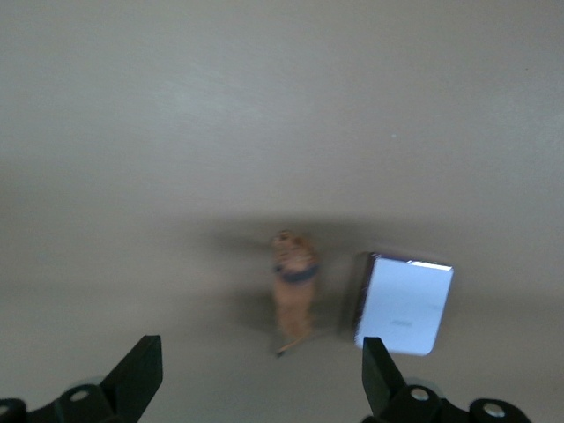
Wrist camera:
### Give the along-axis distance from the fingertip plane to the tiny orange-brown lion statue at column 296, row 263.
The tiny orange-brown lion statue at column 296, row 263 is 79 millimetres ahead.

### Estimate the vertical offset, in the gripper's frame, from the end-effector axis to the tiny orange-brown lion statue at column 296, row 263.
The TCP, moving up or down in the gripper frame to center on the tiny orange-brown lion statue at column 296, row 263, needs to go 21 millimetres up.

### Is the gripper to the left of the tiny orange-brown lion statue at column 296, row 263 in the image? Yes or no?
Yes.

